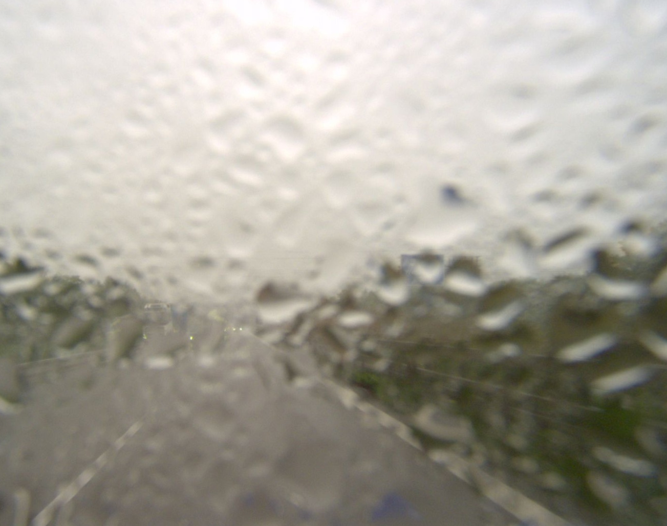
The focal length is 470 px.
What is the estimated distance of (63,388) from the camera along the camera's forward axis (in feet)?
26.5

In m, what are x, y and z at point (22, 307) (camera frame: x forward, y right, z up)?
(36.93, -27.89, -3.72)

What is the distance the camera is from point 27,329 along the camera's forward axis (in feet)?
113

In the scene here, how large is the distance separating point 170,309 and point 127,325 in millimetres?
29942

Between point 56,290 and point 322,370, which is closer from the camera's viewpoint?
point 322,370

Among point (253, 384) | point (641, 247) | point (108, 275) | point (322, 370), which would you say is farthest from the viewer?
point (108, 275)

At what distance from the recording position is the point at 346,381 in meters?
11.7

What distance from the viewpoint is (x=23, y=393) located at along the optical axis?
22.1 feet

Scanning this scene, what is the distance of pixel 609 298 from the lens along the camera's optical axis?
1667 inches

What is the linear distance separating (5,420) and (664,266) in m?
40.6

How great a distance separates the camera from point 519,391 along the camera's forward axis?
858cm

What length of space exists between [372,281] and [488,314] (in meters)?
14.3

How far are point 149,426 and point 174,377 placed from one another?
138 cm

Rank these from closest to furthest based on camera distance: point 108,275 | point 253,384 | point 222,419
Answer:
point 222,419, point 253,384, point 108,275

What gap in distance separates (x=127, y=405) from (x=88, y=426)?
6.70ft

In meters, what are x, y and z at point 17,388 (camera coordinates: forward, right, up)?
(7.66, -6.06, -2.35)

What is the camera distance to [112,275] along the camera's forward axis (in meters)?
73.0

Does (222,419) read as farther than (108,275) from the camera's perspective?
No

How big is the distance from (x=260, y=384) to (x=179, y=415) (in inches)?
172

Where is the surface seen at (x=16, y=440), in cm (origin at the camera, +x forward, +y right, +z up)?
(543, -438, -242)

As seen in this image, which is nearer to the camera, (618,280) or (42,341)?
(42,341)

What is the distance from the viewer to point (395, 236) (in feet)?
171

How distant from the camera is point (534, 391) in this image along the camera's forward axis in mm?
8185
